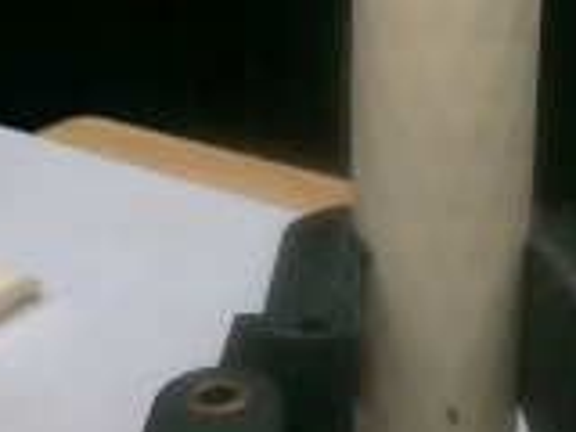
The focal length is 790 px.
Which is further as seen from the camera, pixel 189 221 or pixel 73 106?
pixel 73 106

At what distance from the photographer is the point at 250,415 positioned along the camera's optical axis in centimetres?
6.9

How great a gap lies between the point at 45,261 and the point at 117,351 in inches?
4.43

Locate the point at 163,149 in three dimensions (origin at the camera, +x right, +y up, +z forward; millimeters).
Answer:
(-106, 58, 706)

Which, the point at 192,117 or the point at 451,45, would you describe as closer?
the point at 451,45

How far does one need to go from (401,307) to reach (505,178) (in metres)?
0.019

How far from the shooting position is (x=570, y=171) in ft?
5.958

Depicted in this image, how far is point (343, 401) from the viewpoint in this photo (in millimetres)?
75

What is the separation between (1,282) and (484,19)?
1.461 ft

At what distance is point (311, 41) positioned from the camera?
5.882 feet

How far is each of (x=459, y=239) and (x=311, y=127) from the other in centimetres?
181.0

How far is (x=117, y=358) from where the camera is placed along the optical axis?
418mm

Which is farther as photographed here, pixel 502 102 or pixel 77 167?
pixel 77 167

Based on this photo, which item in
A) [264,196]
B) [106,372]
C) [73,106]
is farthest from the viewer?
[73,106]

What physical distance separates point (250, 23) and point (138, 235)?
4.301ft

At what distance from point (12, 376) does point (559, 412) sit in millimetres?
375

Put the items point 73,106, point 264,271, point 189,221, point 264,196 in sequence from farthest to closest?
point 73,106
point 264,196
point 189,221
point 264,271

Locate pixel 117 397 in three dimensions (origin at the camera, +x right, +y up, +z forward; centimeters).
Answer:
(-8.2, -9.0, 39.1)

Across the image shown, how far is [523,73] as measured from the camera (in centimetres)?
8.8

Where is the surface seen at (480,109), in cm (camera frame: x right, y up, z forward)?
(2.2, 1.2, 8.6)

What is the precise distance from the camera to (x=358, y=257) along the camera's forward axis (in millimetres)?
91

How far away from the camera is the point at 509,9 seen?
0.278ft

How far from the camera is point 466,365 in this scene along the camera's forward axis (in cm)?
9.0
